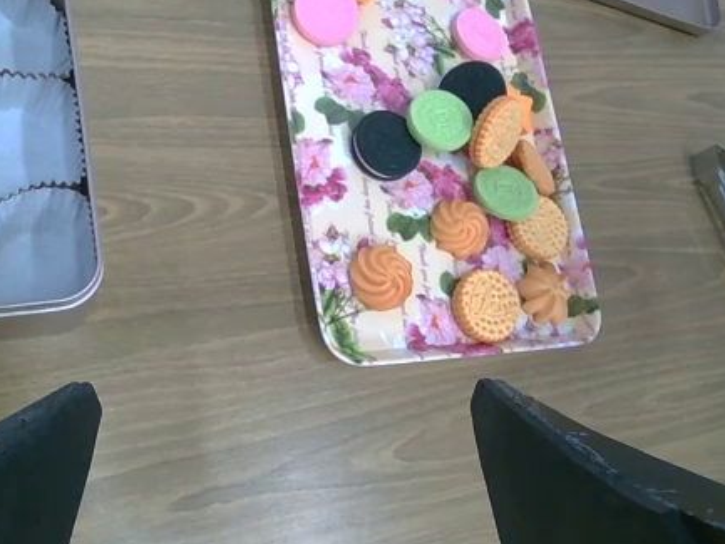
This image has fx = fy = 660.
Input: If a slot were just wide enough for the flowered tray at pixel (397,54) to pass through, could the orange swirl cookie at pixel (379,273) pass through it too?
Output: yes
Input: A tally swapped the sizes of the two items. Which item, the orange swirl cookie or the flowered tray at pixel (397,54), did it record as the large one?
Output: the orange swirl cookie
